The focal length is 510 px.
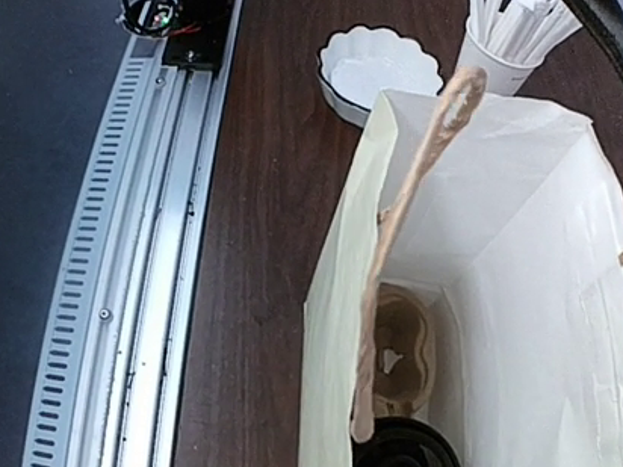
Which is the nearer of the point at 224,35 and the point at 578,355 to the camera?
the point at 578,355

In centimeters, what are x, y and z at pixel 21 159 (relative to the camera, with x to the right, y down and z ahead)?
(-30.2, -8.4, 47.9)

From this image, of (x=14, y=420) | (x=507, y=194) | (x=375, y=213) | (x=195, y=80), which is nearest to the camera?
(x=375, y=213)

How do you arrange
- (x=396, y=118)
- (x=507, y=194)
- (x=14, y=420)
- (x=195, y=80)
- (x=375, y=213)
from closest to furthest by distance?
1. (x=375, y=213)
2. (x=396, y=118)
3. (x=507, y=194)
4. (x=14, y=420)
5. (x=195, y=80)

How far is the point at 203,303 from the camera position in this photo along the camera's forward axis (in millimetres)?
433

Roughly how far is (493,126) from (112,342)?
0.339 metres

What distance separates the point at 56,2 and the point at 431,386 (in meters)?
0.661

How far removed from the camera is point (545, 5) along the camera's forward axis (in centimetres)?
36.2

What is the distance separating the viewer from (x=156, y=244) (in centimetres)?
45.2

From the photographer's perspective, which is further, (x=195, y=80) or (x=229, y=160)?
(x=195, y=80)

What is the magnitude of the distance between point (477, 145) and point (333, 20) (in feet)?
1.441

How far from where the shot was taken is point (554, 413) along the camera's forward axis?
0.238 meters

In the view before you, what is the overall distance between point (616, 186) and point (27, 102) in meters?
0.569

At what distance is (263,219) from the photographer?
18.78 inches

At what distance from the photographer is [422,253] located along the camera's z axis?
36.2 cm

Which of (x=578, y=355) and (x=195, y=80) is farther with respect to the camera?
(x=195, y=80)

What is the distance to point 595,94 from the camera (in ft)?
2.078

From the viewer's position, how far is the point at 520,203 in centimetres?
28.9

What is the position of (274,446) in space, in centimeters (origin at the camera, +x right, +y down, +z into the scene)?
(-2.8, 17.0, 38.5)

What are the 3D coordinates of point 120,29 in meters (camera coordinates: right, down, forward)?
(-0.233, -0.261, 0.580)

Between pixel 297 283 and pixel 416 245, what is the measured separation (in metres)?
0.136

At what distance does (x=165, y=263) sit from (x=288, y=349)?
133mm

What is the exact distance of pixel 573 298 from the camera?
235 mm
